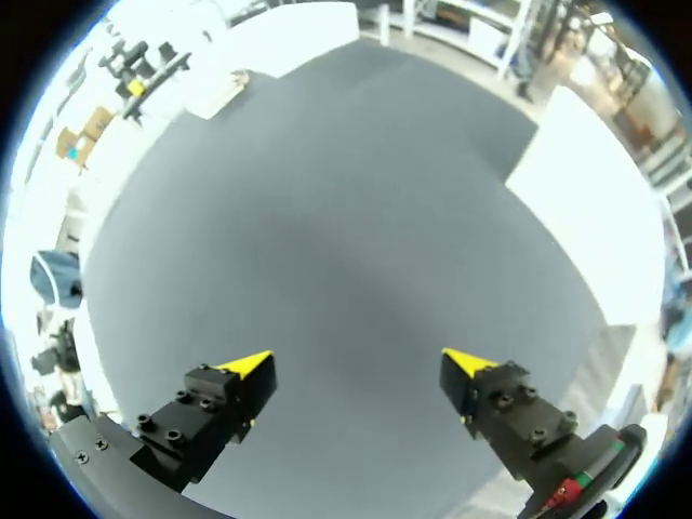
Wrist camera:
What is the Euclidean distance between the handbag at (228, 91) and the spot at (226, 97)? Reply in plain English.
Roughly 4.0 cm in a straight line.
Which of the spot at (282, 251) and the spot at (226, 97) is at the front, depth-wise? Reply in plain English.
Going with the spot at (282, 251).
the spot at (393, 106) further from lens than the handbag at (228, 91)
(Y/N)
N.
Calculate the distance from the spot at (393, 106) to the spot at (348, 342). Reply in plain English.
Roughly 42.7 cm.
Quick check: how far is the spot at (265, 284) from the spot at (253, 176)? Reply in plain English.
approx 19.5 cm
